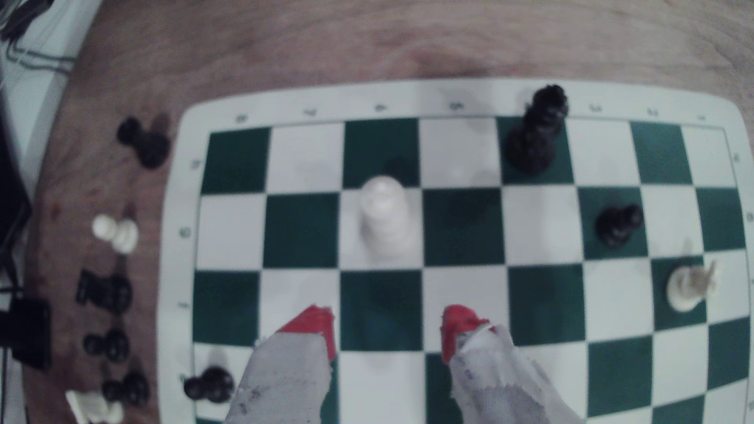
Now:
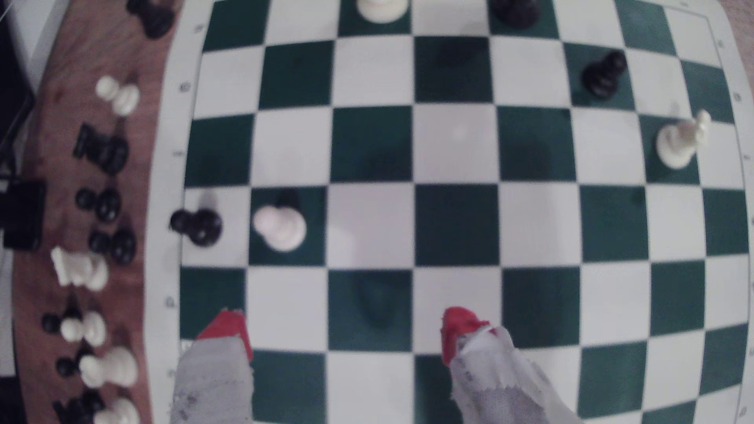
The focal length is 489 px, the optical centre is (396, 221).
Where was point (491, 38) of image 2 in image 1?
[504, 188]
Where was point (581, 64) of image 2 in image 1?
[595, 211]
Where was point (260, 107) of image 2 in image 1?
[265, 265]
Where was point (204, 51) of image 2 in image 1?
[203, 193]
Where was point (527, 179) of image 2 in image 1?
[536, 342]
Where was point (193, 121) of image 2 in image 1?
[197, 273]
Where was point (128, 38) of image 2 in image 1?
[123, 162]
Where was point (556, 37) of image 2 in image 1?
[571, 181]
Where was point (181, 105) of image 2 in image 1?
[182, 252]
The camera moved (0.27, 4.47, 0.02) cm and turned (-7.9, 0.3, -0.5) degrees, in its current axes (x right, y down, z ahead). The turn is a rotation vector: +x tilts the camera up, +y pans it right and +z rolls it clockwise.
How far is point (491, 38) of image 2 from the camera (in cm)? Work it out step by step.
Match in image 1: (504, 188)
Lens distortion: too large to triangulate
Depth by eye ≈ 22.0 cm
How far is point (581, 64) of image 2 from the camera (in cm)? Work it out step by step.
Match in image 1: (595, 211)
Lens distortion: too large to triangulate
Depth by eye ≈ 21.6 cm
